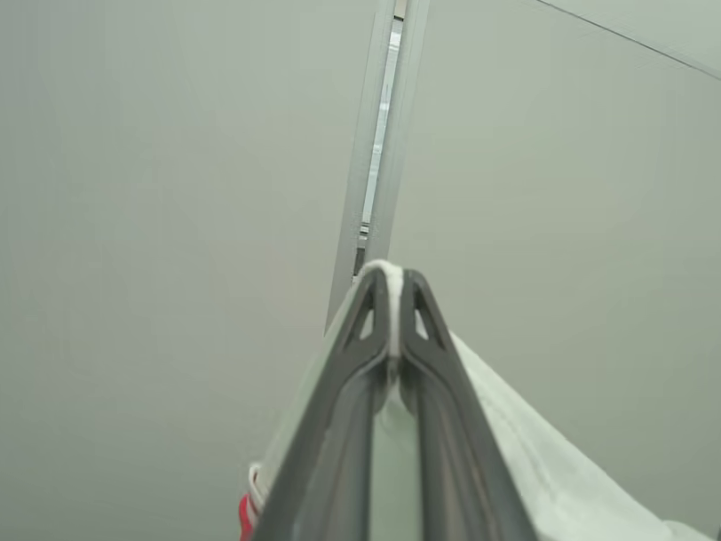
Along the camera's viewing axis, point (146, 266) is 24.2 inches out.
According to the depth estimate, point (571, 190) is 31.4 inches from the camera.
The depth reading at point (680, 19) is 32.9 inches.
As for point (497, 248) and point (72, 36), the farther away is point (497, 248).
